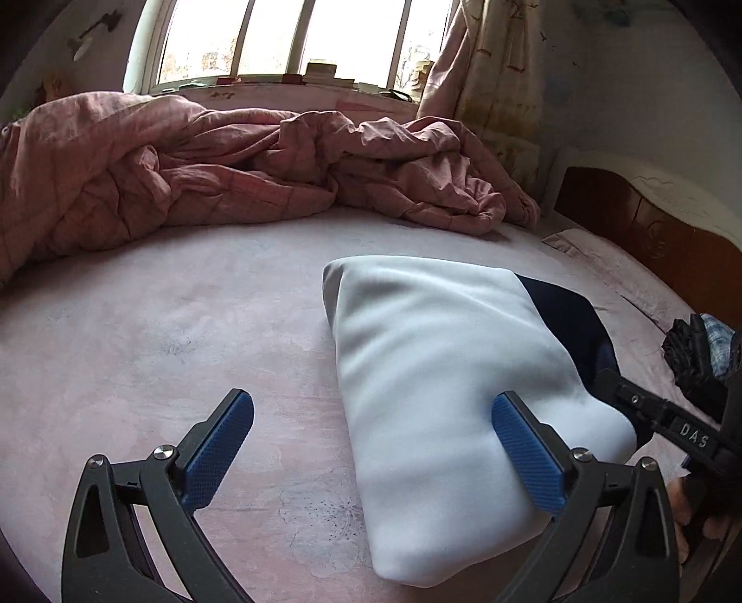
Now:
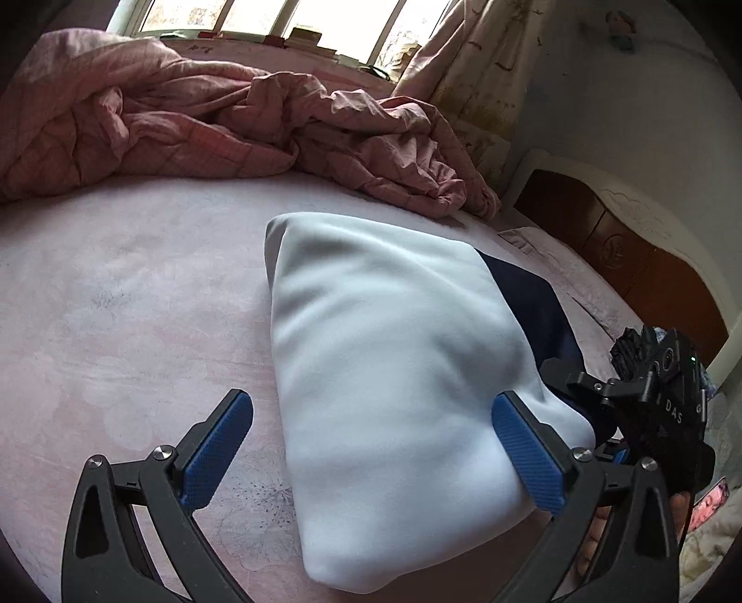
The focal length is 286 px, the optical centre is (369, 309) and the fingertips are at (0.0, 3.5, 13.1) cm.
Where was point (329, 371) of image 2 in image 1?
[393, 398]
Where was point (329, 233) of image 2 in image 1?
[384, 275]
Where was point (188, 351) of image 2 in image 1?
[258, 390]
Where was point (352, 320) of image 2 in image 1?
[411, 351]
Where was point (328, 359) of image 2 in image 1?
[392, 388]
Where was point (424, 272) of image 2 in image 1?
[471, 303]
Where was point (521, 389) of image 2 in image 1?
[559, 398]
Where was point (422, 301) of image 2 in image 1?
[471, 329]
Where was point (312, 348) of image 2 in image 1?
[377, 379]
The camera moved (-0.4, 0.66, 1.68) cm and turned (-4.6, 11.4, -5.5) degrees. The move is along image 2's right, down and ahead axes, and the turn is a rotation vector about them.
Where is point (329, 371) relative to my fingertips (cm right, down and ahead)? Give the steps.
Match in image 1: (393, 398)
Lens distortion: small
Corrected for the turn = (393, 398) rotated by (4.6, -11.4, 5.5) degrees = (329, 373)
Shift in y = 373 - 371 = 2 px, too small to triangulate
Depth ~ 11.3 cm
Right of the camera = (x - centre x) * depth / focal length = (329 - 369) * 11.3 / 286 = -1.6 cm
Down from the camera = (y - centre y) * depth / focal length = (371 - 309) * 11.3 / 286 = 2.4 cm
From the fingertips = (right, down, depth) - fingertips = (-1.6, 2.4, 11.3) - (0.0, 3.5, 13.1) = (-1.6, -1.1, -1.8) cm
Is that point where the fingertips would close? maybe
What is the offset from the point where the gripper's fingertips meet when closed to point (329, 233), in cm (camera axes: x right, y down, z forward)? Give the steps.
Match in image 1: (384, 275)
Lens distortion: too large to triangulate
Depth ~ 15.4 cm
Right of the camera = (x - centre x) * depth / focal length = (329 - 369) * 15.4 / 286 = -2.2 cm
Down from the camera = (y - centre y) * depth / focal length = (233 - 309) * 15.4 / 286 = -4.1 cm
From the fingertips = (right, down, depth) - fingertips = (-2.2, -4.1, 15.4) - (0.0, 3.5, 13.1) = (-2.2, -7.6, 2.3) cm
Is that point where the fingertips would close? no
